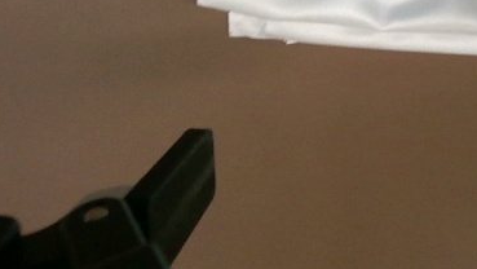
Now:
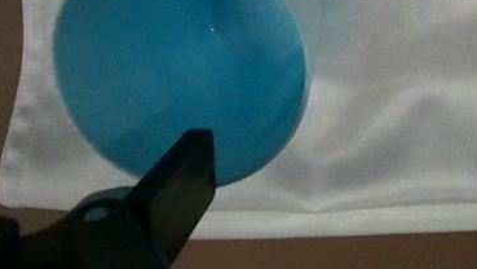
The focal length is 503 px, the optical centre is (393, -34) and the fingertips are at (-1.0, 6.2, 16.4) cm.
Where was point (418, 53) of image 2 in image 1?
out of view
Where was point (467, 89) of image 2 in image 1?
out of view
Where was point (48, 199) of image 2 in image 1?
[227, 4]
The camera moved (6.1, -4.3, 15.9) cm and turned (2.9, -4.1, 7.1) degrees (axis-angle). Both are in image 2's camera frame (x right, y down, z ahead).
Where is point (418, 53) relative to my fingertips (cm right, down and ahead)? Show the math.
Match in image 1: out of view, so can't triangulate
Depth ≈ 22.1 cm
Right of the camera = (x − centre x) × depth ÷ focal length = (418 − 393) × 22.1 ÷ 503 = 1.1 cm
Down from the camera = (y − centre y) × depth ÷ focal length = (53 − (-34)) × 22.1 ÷ 503 = 3.8 cm
From the fingertips = (right, down, depth) − fingertips = (1.1, 3.8, 22.1) − (-1.0, 6.2, 16.4) = (2.1, -2.4, 5.7) cm
Between the fingers? no
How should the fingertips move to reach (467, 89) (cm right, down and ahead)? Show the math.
Match in image 1: out of view, so can't triangulate
Depth ≈ 22.1 cm
Right of the camera = (x − centre x) × depth ÷ focal length = (467 − 393) × 22.1 ÷ 503 = 3.3 cm
Down from the camera = (y − centre y) × depth ÷ focal length = (89 − (-34)) × 22.1 ÷ 503 = 5.4 cm
From the fingertips = (right, down, depth) − fingertips = (3.3, 5.4, 22.1) − (-1.0, 6.2, 16.4) = (4.3, -0.8, 5.7) cm
Between the fingers? no
